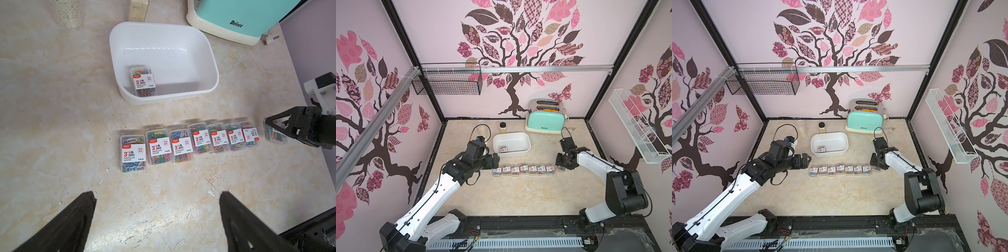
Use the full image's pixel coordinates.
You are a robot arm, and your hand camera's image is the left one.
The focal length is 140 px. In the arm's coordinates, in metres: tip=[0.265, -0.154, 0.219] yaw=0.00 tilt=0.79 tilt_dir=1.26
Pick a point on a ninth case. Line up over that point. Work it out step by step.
Ninth case: at (144, 81)
Spot straight below the gripper: (123, 177)
Offset right in the image ≈ 0.032 m
Offset up in the image ≈ 0.186 m
Image right, in the arm's axes = (cos(yaw), sin(yaw)) = (cos(0.00), sin(0.00)) = (1.000, 0.000)
Image up, in the arm's axes = (-sin(yaw), cos(yaw)) = (0.000, 1.000)
Move = offset right × image right + offset up × image up = 0.032 × (1.000, 0.000) + 0.186 × (0.000, 1.000) = (0.032, 0.186) m
Goal = tip + move = (0.265, -0.154) + (0.032, 0.186) = (0.297, 0.032) m
Length of the move = √(0.032² + 0.186²) = 0.189 m
Already lined up (within 0.02 m)? 0.189 ≥ 0.02, so no
